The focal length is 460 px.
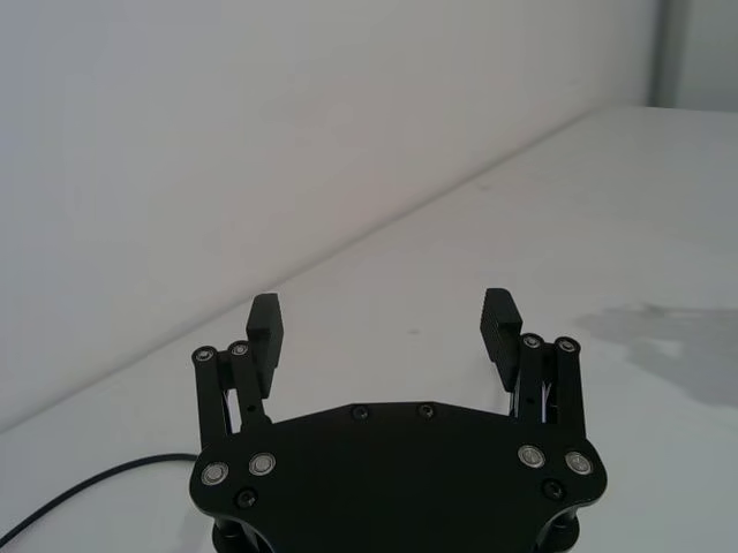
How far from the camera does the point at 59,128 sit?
345 mm

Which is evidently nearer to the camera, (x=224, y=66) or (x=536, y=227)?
(x=224, y=66)

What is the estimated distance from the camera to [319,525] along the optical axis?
0.095m

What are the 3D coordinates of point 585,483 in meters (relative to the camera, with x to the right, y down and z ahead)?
(0.049, 0.046, 0.101)

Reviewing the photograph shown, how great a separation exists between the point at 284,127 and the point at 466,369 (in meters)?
0.302

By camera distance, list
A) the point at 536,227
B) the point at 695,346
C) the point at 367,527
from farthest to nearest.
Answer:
the point at 536,227 > the point at 695,346 > the point at 367,527

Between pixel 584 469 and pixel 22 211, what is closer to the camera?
pixel 584 469

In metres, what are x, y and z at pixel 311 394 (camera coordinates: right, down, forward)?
(-0.049, 0.102, 0.398)

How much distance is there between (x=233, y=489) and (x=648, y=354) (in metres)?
0.339

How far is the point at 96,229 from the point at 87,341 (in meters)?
0.112

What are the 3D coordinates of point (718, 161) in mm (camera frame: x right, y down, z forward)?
(439, -146, 562)

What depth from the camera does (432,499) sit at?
9.9cm

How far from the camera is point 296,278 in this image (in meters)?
0.549

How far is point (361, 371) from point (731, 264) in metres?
0.336

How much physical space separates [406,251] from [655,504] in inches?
14.01

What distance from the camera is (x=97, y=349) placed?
43.4 centimetres

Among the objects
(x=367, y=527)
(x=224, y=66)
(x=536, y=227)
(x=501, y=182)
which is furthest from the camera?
(x=501, y=182)

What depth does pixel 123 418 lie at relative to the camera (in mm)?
416

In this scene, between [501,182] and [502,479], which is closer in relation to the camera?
[502,479]

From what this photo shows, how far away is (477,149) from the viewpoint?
68.8 cm

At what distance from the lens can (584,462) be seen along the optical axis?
0.347 ft

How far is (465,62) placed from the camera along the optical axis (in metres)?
0.619

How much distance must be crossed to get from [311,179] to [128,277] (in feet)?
0.706
